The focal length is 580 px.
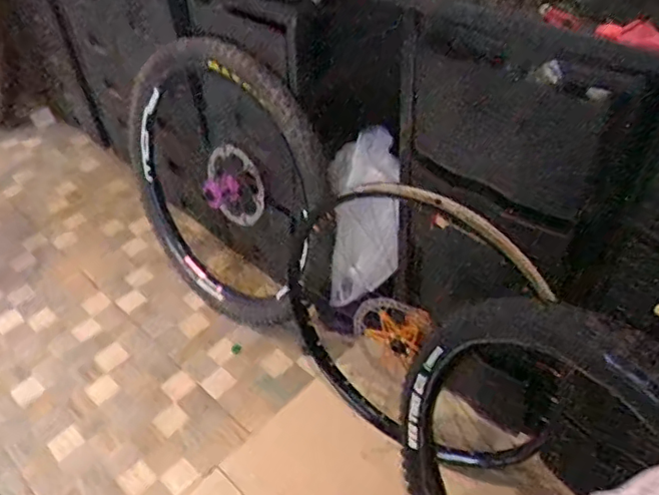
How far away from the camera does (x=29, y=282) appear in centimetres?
172.4

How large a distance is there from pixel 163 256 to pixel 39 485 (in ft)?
2.338

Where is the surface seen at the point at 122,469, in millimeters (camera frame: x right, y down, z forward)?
(-453, 486, 1274)

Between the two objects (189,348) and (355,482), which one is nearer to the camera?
(355,482)

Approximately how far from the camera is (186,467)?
128.7cm

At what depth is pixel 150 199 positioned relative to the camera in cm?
164.6

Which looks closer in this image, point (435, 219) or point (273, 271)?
point (435, 219)

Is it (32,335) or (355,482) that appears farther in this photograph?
(32,335)

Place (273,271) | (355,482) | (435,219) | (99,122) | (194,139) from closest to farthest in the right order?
(435,219)
(355,482)
(194,139)
(273,271)
(99,122)

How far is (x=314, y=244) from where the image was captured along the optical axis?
4.087 feet

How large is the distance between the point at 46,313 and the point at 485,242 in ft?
4.184

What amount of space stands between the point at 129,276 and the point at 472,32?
49.11 inches

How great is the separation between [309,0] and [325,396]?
847 mm

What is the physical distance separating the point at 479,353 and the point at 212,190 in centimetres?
76.0

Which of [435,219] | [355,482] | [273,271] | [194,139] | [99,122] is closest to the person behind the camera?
[435,219]

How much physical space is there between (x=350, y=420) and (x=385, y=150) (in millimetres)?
611

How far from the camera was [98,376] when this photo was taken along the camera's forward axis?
146.5 centimetres

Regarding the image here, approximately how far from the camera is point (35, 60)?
2.218 meters

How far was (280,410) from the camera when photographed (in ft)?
4.303

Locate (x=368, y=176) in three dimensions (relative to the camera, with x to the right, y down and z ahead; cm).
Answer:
(7.8, -14.3, 117.7)

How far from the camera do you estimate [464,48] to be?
885 millimetres

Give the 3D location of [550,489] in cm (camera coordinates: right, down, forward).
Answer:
(42.3, 46.3, 111.4)

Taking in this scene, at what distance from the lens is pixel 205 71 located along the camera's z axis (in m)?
1.263
